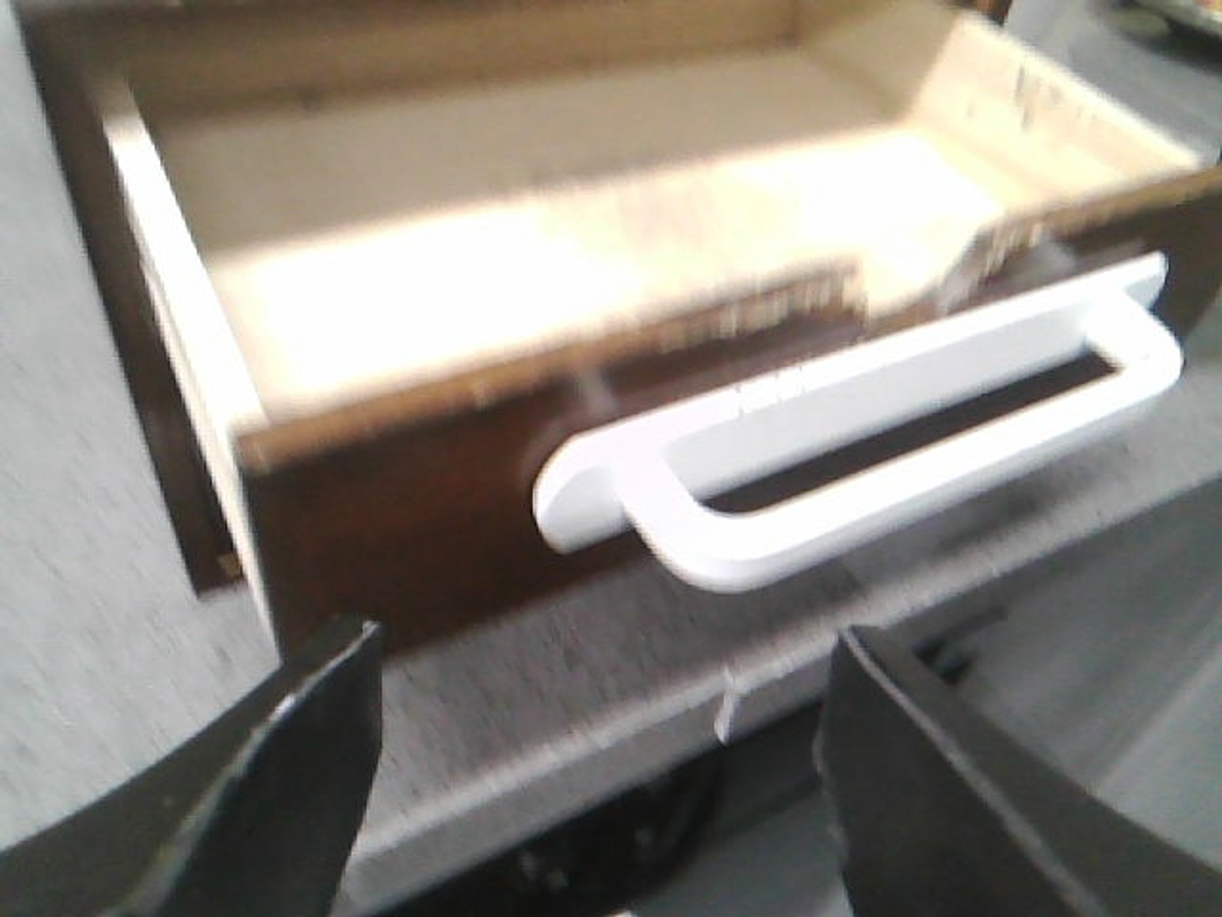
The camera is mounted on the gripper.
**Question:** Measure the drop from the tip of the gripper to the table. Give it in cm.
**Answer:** 20.3 centimetres

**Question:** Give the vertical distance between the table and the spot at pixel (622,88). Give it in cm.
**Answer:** 12.3 centimetres

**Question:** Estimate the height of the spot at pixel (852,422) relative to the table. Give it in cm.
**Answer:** 14.7 centimetres

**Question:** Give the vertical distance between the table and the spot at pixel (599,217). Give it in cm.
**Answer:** 12.0 centimetres

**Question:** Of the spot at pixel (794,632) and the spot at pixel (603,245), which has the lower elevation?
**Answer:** the spot at pixel (794,632)

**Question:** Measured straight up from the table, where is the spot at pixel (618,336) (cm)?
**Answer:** 18.9 centimetres

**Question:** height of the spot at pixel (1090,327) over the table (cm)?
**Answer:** 15.3 centimetres

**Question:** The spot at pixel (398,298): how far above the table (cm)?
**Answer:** 11.6 centimetres

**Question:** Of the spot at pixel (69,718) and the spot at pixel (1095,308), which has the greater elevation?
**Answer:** the spot at pixel (1095,308)

